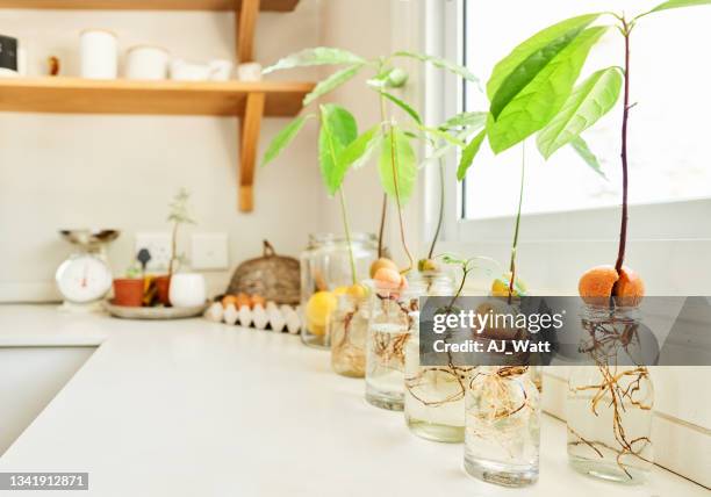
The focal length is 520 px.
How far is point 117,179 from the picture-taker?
1.68 m

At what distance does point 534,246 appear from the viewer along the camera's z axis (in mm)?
646

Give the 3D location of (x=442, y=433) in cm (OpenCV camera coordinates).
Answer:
(8, 18, 51)

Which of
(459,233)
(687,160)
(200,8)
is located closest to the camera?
(687,160)

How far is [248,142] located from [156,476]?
1.23 meters

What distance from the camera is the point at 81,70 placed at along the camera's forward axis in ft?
4.70

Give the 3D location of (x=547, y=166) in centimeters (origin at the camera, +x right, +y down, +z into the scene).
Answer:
(27, -12, 74)

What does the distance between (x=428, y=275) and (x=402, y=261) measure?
1.39 feet

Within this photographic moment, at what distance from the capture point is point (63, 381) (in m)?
1.06

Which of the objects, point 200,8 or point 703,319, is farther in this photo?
point 200,8

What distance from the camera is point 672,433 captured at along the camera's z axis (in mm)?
448

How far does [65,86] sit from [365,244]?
3.01 ft

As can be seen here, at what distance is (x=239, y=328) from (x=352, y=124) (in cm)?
64

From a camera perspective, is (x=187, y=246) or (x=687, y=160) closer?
(x=687, y=160)

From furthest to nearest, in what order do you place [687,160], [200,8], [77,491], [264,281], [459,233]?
[200,8], [264,281], [459,233], [687,160], [77,491]

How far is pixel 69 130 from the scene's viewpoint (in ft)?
5.43

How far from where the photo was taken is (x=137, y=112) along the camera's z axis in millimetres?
1648

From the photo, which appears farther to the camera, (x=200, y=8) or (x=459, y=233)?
(x=200, y=8)

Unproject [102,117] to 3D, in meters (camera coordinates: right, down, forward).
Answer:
(-0.81, -0.42, 1.67)

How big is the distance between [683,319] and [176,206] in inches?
58.8

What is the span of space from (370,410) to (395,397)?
0.03 meters

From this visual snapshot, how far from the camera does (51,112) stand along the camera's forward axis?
64.2 inches

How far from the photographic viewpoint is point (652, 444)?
419 millimetres
